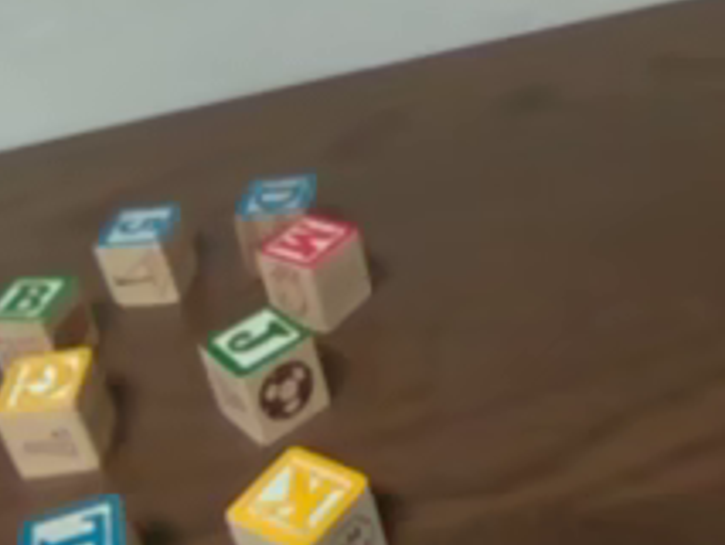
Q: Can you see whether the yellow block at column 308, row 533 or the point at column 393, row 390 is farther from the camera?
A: point at column 393, row 390
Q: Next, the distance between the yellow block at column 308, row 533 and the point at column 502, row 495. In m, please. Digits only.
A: 0.068
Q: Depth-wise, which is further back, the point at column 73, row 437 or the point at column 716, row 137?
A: point at column 716, row 137
